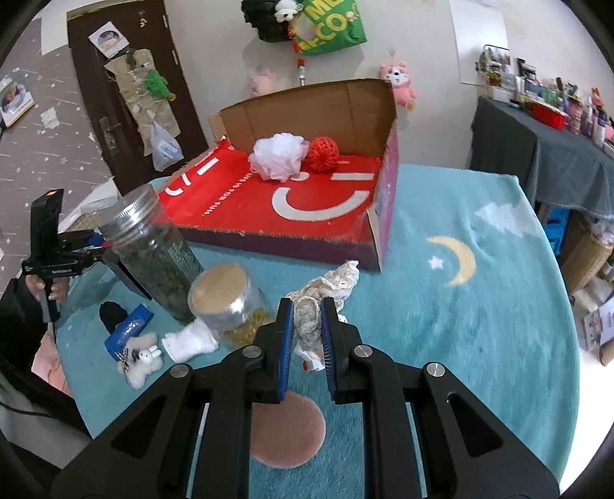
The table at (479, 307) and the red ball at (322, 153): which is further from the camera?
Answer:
the red ball
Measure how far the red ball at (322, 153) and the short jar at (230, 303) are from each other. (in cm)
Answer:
29.1 cm
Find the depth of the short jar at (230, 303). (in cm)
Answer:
11.5 cm
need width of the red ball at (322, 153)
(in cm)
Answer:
5.0 cm
